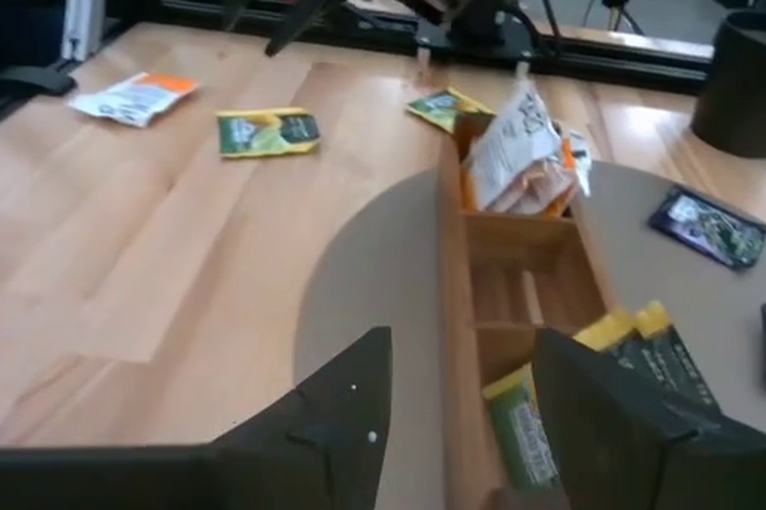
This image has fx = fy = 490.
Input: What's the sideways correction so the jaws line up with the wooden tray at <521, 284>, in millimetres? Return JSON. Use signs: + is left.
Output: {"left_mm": -47}
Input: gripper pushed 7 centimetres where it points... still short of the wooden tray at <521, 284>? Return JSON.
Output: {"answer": true}
